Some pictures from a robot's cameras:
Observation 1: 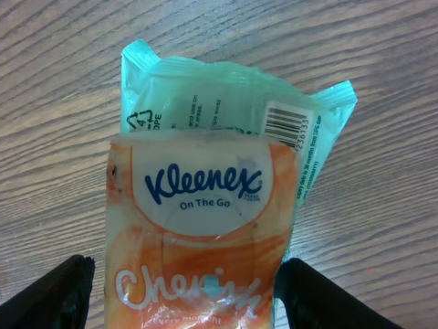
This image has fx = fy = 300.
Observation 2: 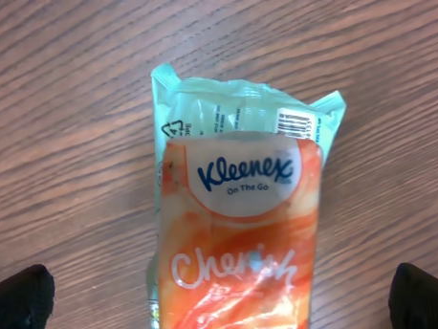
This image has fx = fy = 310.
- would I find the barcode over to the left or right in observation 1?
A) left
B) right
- B) right
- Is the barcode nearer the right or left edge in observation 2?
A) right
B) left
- A) right
